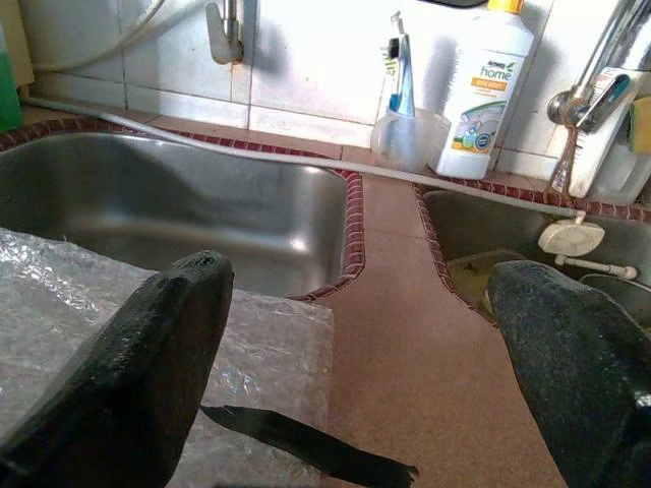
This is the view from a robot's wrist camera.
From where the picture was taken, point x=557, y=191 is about 23.0 inches away.
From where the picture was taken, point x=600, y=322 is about 2.7 inches away.
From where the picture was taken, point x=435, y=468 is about 7.7 inches away.
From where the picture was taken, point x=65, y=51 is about 23.7 inches away.
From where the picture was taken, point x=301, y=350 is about 8.8 inches away.
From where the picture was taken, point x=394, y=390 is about 9.0 inches away.
